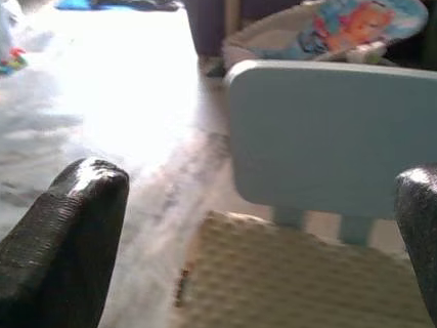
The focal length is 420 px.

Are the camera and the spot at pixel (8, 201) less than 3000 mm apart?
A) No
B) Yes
B

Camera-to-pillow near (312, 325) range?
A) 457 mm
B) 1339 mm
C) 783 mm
A

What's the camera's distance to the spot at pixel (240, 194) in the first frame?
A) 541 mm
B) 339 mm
A

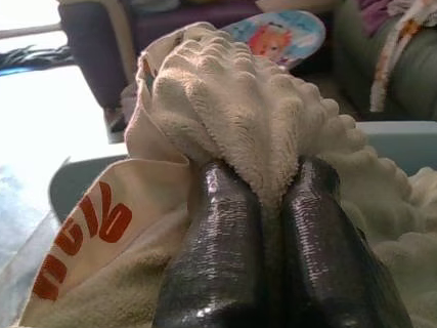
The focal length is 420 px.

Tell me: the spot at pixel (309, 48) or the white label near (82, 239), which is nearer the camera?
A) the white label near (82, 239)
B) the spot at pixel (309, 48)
A

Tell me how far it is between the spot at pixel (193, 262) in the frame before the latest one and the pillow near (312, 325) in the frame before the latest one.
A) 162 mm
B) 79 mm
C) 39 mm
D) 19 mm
A

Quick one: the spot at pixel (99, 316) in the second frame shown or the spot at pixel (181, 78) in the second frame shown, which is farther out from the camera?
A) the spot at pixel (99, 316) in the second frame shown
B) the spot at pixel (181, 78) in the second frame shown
B

